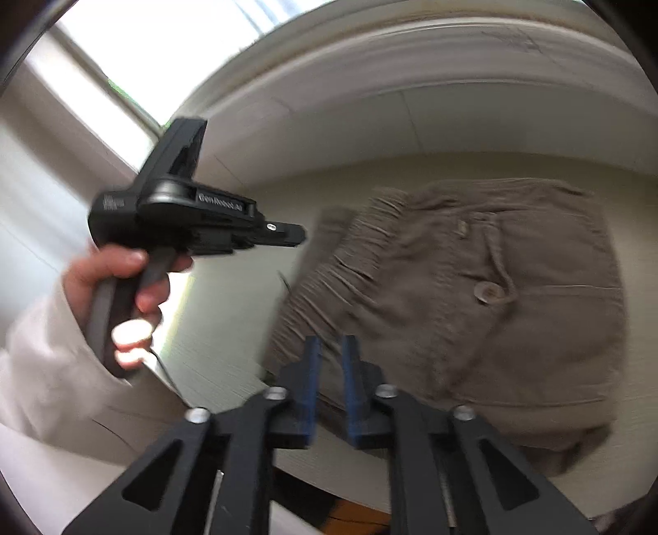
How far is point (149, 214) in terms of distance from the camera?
0.11m

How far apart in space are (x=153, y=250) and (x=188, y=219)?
37 mm

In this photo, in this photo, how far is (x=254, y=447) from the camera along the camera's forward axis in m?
0.05

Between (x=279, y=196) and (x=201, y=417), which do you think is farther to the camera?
(x=279, y=196)

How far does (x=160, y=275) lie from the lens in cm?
13.4

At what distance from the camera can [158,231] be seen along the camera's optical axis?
12.2cm

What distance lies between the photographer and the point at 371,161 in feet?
1.39

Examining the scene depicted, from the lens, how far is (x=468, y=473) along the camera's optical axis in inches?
1.57

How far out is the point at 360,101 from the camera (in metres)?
0.31

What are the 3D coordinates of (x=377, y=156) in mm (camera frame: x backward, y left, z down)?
(-412, -88, -217)

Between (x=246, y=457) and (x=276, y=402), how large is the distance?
2.4 cm

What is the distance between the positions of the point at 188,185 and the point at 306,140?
1.193ft

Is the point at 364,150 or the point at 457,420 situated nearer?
the point at 457,420

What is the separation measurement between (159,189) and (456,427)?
0.16 metres

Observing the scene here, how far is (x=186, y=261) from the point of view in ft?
0.51

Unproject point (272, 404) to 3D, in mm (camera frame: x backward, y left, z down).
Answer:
(-69, 17, 39)

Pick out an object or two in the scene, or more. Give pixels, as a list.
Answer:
- ribbed elastic waistband [329,288]

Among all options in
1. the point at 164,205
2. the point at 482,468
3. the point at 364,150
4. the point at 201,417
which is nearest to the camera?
the point at 482,468
